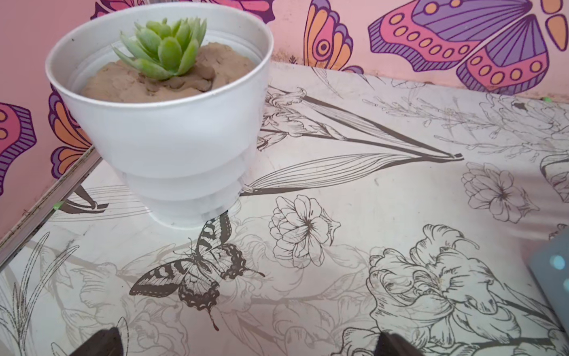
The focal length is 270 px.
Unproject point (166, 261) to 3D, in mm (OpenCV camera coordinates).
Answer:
(-88, 57, 189)

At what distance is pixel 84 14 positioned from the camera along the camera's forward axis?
292mm

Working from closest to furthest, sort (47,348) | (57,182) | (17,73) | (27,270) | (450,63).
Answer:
(47,348) < (27,270) < (17,73) < (57,182) < (450,63)

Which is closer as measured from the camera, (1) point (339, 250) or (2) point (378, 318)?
(2) point (378, 318)

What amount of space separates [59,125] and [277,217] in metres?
0.269

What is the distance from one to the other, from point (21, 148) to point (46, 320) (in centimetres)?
18.2

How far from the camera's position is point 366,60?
0.417m

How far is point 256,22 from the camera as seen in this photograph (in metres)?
0.186

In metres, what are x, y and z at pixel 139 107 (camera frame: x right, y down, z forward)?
(-0.065, -0.029, 0.114)

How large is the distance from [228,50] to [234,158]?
8.9cm

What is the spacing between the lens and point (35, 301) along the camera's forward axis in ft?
0.525

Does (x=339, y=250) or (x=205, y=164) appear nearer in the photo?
(x=205, y=164)

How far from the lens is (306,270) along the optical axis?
19.6 cm

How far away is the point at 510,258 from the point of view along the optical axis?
219 mm

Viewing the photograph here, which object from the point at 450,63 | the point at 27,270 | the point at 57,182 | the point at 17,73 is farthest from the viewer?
the point at 450,63

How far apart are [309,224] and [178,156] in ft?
0.395

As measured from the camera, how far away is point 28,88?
9.53 inches

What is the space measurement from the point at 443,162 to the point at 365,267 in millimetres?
144

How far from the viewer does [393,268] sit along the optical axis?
20.4cm

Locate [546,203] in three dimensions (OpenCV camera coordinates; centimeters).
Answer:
(21.7, 2.1, 25.9)

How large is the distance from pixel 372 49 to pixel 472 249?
0.285 meters

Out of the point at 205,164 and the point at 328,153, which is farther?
the point at 328,153

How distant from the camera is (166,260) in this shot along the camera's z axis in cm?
19.0
